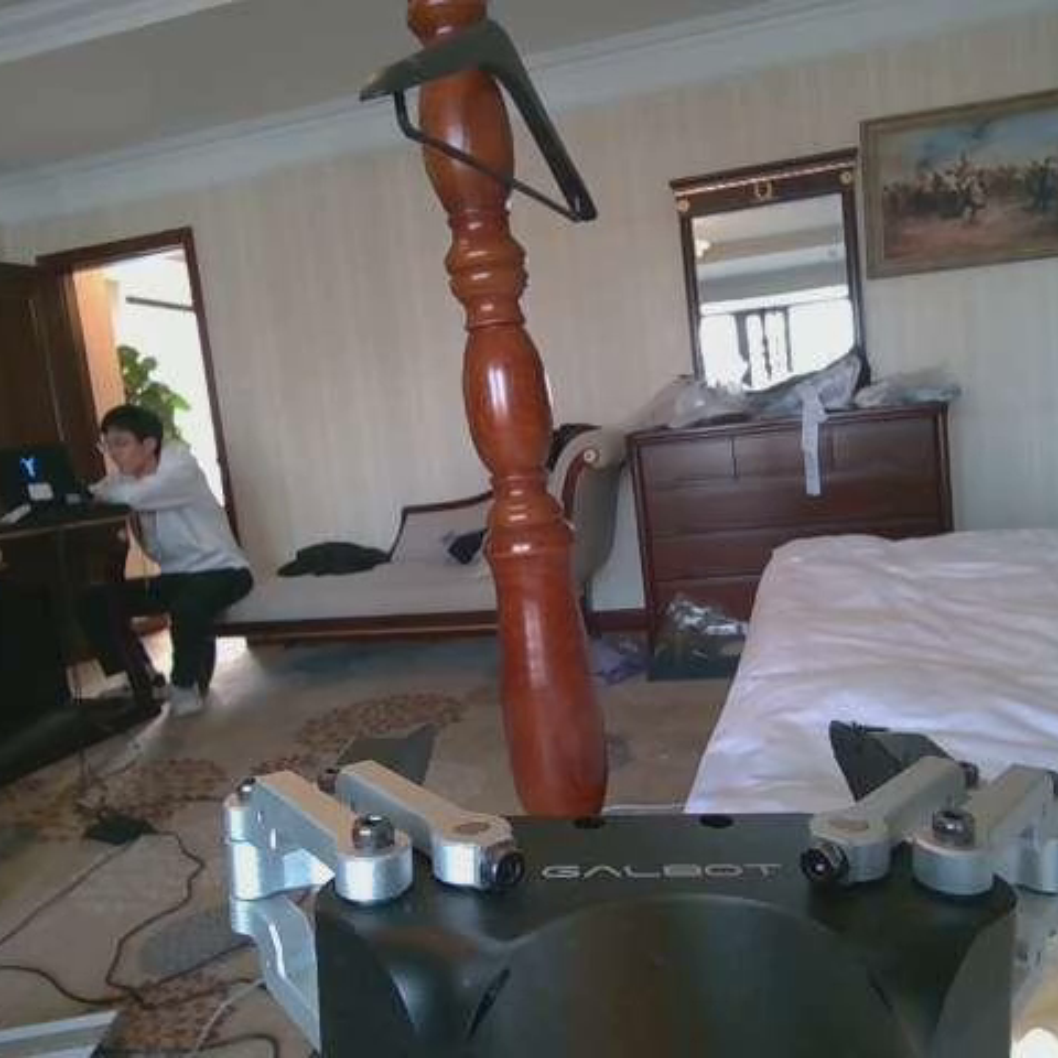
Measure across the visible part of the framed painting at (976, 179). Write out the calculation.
True size ≈ 60.9 cm
Edges: (967, 104), (987, 262)
Apparent size = √((987 - 967)² + (262 - 104)²) = 159 px
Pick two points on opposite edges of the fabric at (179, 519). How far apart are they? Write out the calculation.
True size ≈ 32.6 cm
Edges: (140, 542), (215, 500)
Apparent size = √((215 - 140)² + (542 - 500)²) = 86 px
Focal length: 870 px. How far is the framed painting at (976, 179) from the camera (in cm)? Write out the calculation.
Depth = focal length · true size / apparent size = 870 · 60.9 / 159 = 333.2 cm
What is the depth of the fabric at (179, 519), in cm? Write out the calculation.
Depth = focal length · true size / apparent size = 870 · 32.6 / 86 = 329.8 cm
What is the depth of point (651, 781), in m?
2.292
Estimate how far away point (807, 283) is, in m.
3.562
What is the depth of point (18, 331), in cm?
434.0
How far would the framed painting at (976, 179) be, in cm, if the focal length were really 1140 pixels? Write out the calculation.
Depth = focal length · true size / apparent size = 1140 · 60.9 / 159 = 436.6 cm
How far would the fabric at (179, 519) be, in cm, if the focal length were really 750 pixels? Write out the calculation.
Depth = focal length · true size / apparent size = 750 · 32.6 / 86 = 284.3 cm
